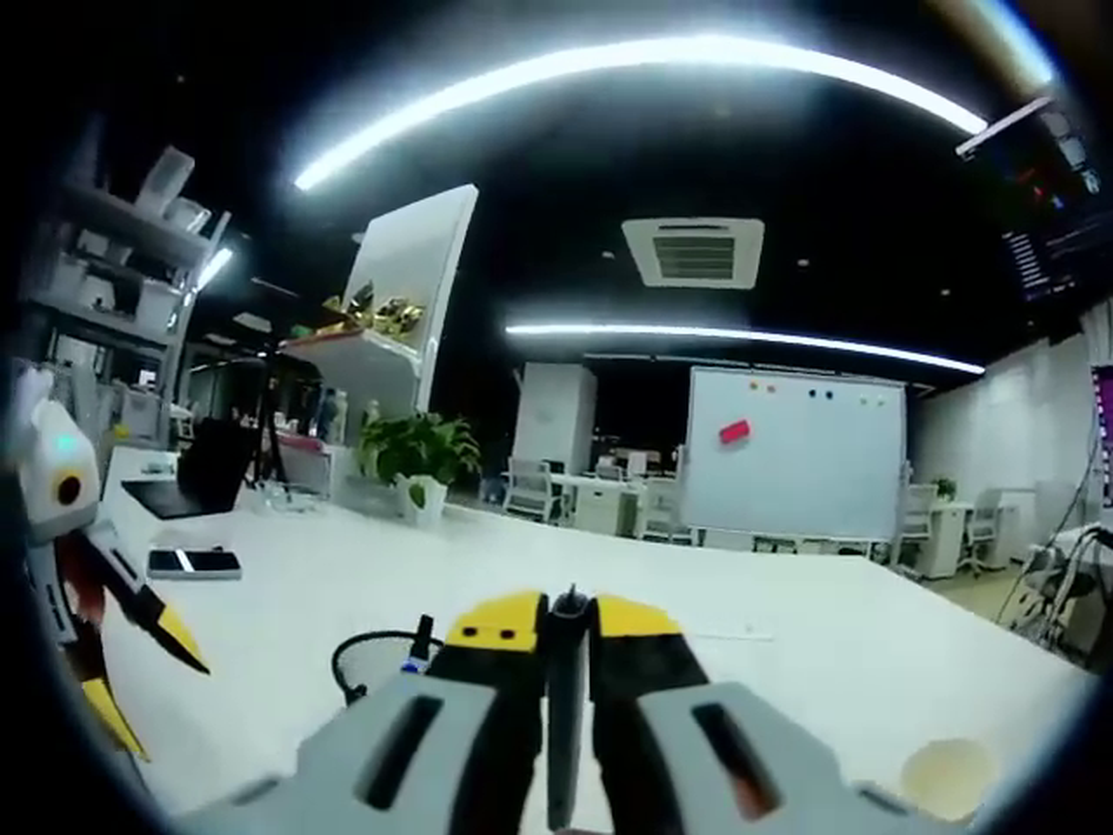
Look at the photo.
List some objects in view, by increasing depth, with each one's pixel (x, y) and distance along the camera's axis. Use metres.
- green potted plant: [419, 454], 0.873 m
- whiteboard: [786, 454], 1.135 m
- red whiteboard eraser: [739, 430], 1.212 m
- white office chair: [531, 493], 3.399 m

